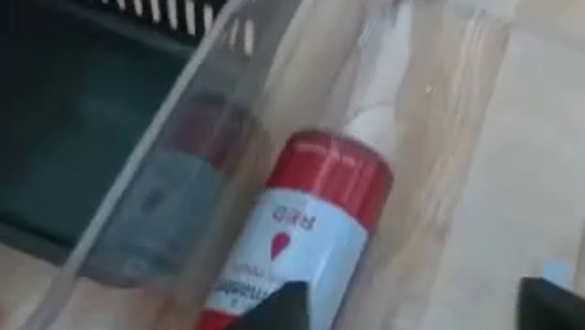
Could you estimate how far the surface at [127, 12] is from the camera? approx. 23.9 cm
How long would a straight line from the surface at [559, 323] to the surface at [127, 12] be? approx. 20.1 cm
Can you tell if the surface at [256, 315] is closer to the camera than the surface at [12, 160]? yes
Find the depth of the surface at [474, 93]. approx. 23.5 cm
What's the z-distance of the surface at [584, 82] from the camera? approx. 23.9 cm
